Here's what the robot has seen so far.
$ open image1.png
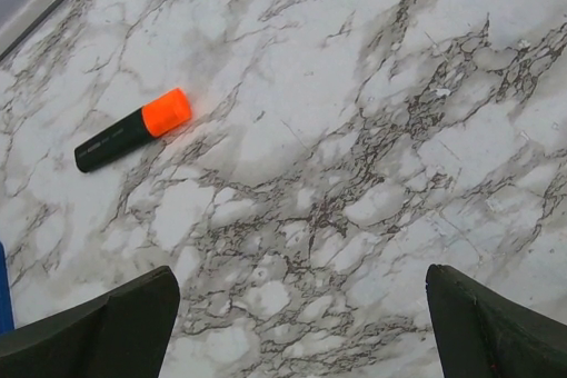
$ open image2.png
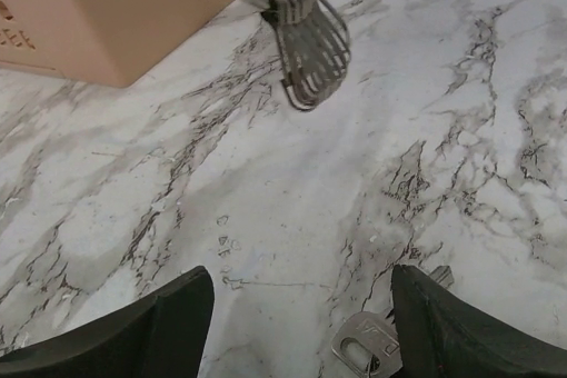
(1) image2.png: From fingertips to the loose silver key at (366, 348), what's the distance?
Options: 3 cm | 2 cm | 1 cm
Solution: 3 cm
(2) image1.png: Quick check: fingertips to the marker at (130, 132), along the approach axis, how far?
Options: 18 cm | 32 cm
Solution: 18 cm
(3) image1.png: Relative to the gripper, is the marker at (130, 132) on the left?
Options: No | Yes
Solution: Yes
